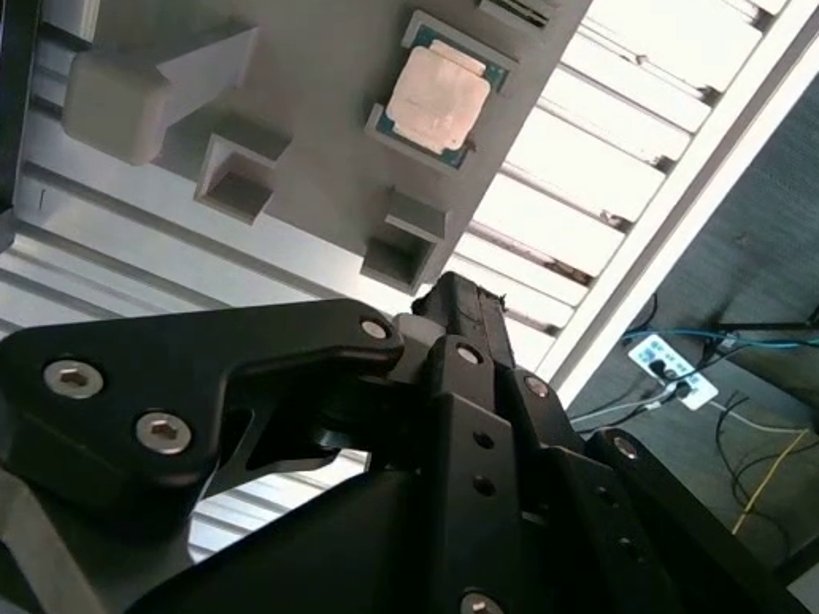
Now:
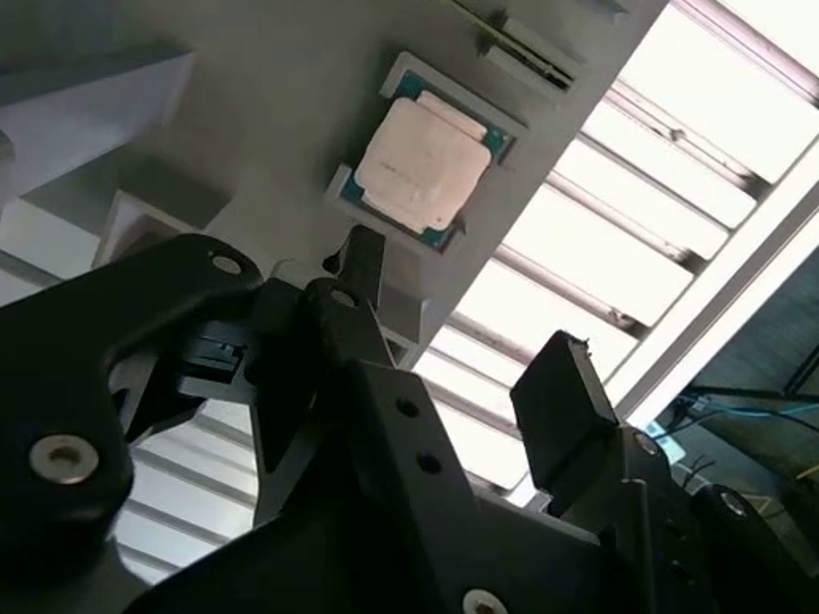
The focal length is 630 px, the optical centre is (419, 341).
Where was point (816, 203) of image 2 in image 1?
[761, 106]
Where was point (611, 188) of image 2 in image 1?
[591, 107]
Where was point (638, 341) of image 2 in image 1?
[624, 237]
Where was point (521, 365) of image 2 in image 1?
[534, 265]
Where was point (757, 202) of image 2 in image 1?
[711, 108]
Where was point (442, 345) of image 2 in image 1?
[464, 250]
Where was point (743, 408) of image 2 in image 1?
[770, 340]
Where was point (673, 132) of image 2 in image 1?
[638, 57]
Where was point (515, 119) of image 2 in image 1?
[507, 56]
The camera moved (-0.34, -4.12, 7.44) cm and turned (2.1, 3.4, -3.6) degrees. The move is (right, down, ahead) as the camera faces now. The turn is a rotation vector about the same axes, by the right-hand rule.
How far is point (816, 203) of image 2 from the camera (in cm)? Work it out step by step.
Same point in image 1: (761, 106)
Lens distortion: small
Corrected for the turn = (761, 106) rotated by (-2.1, -3.4, 3.6) degrees = (723, 158)
Shift in x = 723 - 816 = -93 px
Pixels from centre = 723 - 419 = 304 px
Depth = (focal length * move right - pixels from centre * move ahead) / shift = (630 * (-0.34) - 304 * 7.44) / (-93) = (-214.2 - 2261.76) / (-93) = -2475.96 / (-93) = 26.6 cm
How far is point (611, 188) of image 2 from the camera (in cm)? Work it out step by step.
Same point in image 1: (591, 107)
Lens distortion: small
Corrected for the turn = (591, 107) rotated by (-2.1, -3.4, 3.6) degrees = (563, 146)
Shift in x = 563 - 611 = -48 px
Pixels from centre = 563 - 419 = 144 px
Depth = (focal length * move right - pixels from centre * move ahead) / shift = (630 * (-0.34) - 144 * 7.44) / (-48) = (-214.2 - 1071.36) / (-48) = -1285.56 / (-48) = 26.8 cm
